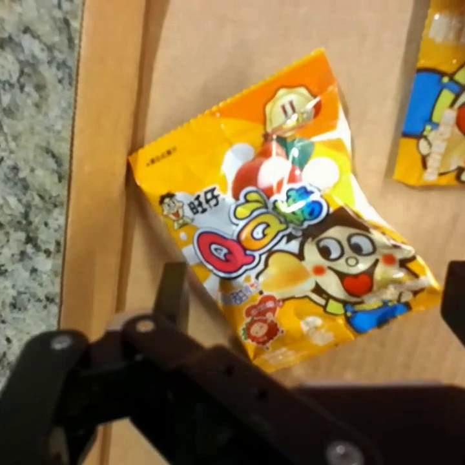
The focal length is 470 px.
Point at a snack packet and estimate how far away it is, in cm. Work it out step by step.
Position in the image: (279, 219)
Edges: (221, 103), (341, 343)
Span in pixels = √((341 - 221)² + (343 - 103)²) = 268 px
Actual span ≈ 11.5 cm
Distance from the camera = focal length · actual span / span in pixels = 470 · 11.5 / 268 = 20.2 cm
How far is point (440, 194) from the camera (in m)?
0.19
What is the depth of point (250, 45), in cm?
18.2
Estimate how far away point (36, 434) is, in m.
0.08
